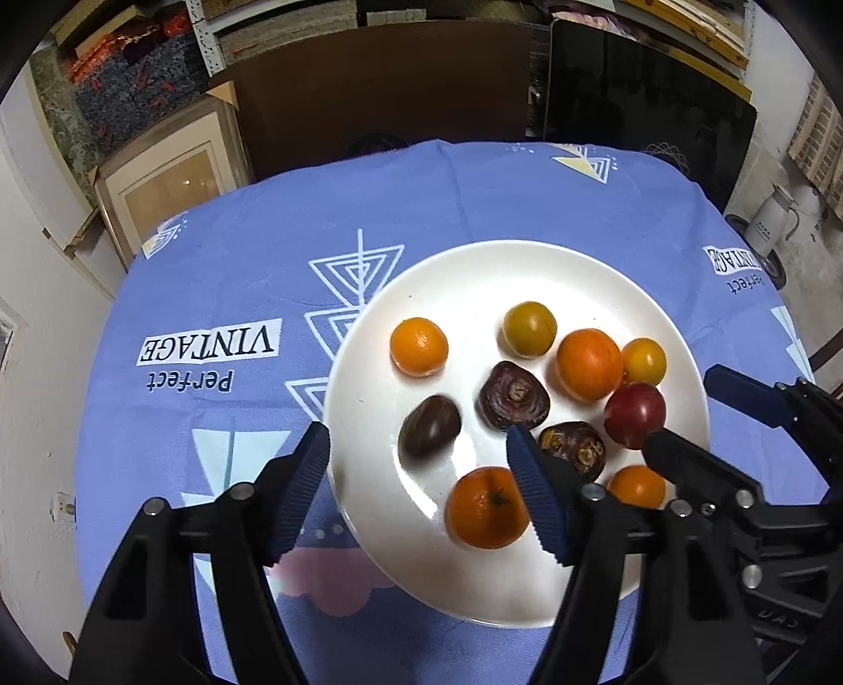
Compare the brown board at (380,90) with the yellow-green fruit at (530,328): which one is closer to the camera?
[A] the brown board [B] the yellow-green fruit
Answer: [B] the yellow-green fruit
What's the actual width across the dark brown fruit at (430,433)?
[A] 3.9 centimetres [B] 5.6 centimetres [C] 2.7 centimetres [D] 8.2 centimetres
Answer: [C] 2.7 centimetres
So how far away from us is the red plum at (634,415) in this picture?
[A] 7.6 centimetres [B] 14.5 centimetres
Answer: [B] 14.5 centimetres
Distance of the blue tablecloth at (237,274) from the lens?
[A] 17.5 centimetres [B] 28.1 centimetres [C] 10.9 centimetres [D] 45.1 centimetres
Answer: [B] 28.1 centimetres
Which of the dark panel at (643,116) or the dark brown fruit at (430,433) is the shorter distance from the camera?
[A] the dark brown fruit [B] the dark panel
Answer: [A] the dark brown fruit
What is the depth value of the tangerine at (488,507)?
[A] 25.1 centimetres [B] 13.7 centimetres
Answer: [B] 13.7 centimetres
